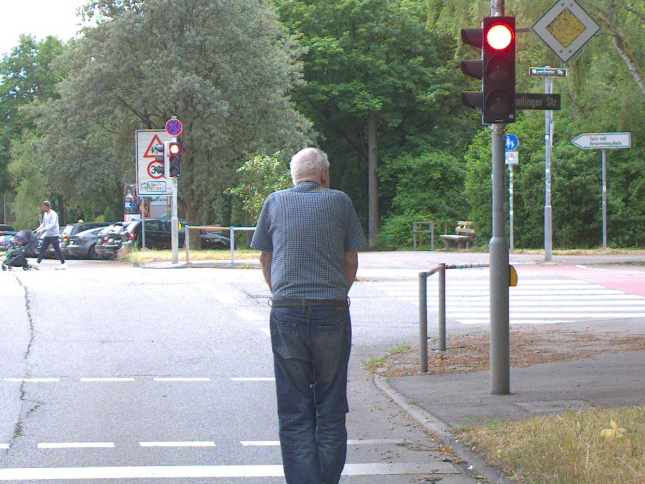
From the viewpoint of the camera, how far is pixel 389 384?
17.4 m

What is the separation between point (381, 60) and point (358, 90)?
126 centimetres

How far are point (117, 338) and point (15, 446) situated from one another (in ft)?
31.4

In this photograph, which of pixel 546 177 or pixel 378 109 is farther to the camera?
pixel 378 109

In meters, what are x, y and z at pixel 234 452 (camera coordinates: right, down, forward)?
(-0.59, 1.40, 12.49)

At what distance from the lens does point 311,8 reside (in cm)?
6467

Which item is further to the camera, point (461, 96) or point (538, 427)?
point (461, 96)

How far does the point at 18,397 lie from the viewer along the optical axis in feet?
52.5

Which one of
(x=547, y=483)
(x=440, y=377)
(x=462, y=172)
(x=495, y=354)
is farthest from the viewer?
(x=462, y=172)

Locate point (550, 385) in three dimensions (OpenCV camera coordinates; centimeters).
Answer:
(202, 127, 1665)

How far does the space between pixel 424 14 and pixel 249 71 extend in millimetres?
11438

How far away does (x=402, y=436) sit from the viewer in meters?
13.4

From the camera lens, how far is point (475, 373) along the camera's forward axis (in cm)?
1800

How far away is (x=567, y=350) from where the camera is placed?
20.7 metres

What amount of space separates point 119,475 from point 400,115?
213ft

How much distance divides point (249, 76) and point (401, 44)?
11.0 meters

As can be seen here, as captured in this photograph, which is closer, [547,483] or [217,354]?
[547,483]

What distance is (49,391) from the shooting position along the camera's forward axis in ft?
54.1

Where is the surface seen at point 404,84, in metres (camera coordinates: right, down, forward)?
(2.82, -5.37, 64.08)

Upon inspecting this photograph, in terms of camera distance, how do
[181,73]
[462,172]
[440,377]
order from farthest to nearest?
[462,172], [181,73], [440,377]

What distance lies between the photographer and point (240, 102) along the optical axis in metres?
53.8

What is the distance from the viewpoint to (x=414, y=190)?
6433 centimetres

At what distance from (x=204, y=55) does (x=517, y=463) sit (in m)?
44.0
